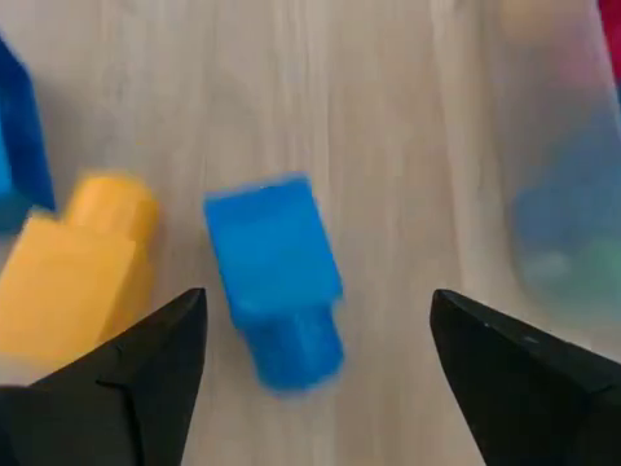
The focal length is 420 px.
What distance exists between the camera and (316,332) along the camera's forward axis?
11.5cm

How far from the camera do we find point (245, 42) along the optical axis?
16.5 cm

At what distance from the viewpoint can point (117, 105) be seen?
0.490 feet

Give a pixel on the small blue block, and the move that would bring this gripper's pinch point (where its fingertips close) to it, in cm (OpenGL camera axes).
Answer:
(274, 276), offset (-1.3, 0.7, -0.1)

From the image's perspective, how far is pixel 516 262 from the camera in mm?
153

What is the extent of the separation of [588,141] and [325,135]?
0.082 metres

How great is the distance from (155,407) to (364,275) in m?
0.087

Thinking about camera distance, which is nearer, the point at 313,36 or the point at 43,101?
the point at 43,101

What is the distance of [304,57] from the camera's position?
6.56 inches

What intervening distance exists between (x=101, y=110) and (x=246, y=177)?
5.9 cm

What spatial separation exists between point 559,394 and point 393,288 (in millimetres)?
78

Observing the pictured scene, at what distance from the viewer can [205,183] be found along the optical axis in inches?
5.71

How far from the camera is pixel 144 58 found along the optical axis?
0.157 meters

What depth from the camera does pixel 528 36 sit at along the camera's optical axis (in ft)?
0.518

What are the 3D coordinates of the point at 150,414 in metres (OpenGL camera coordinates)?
(-0.027, -0.030, -0.068)

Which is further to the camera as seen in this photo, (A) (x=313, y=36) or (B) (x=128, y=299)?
(A) (x=313, y=36)

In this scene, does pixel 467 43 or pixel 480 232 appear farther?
pixel 467 43

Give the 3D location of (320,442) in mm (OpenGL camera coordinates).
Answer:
(3, -63, -126)
